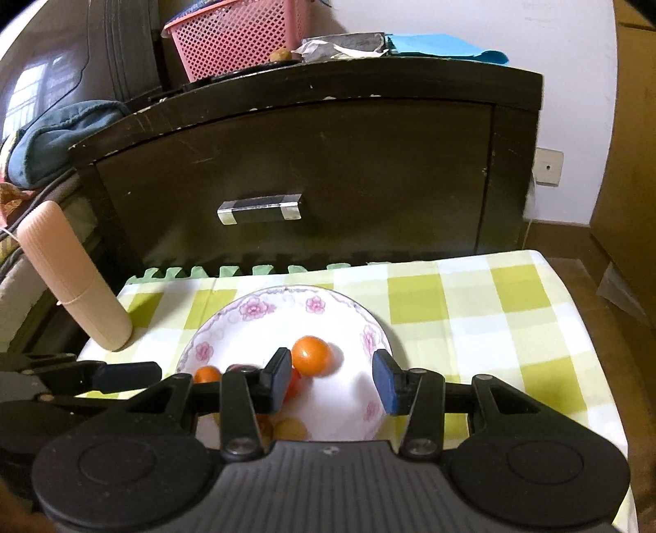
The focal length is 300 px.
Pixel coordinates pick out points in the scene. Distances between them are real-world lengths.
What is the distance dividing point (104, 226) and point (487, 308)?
19.52 inches

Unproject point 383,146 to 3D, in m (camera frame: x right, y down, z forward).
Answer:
(0.046, -0.121, 0.243)

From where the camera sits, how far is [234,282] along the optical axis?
34.5cm

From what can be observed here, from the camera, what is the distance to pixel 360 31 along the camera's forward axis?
44.6cm

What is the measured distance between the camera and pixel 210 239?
0.343m

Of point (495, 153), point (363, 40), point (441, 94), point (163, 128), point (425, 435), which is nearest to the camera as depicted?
point (425, 435)

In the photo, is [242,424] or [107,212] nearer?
[242,424]

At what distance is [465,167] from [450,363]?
0.172 m

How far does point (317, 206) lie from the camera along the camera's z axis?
0.969 ft

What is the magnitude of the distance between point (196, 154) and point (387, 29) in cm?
47.2

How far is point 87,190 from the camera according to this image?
1.015ft

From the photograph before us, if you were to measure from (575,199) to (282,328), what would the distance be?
790mm

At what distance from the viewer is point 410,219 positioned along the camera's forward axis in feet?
0.953

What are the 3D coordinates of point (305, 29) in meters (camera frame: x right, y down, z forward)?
(-0.041, -0.436, 0.386)

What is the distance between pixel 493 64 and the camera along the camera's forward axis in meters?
0.170

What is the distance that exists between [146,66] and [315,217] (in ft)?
1.632

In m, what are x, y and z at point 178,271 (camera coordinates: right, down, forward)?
(-0.202, -0.019, 0.377)

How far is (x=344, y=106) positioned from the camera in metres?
0.223

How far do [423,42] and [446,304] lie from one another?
367mm

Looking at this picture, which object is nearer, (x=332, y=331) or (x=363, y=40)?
(x=332, y=331)

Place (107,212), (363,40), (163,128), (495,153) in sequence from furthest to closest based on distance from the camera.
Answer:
(107,212), (363,40), (163,128), (495,153)

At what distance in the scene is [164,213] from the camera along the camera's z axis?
12.81 inches

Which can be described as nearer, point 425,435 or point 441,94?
point 425,435
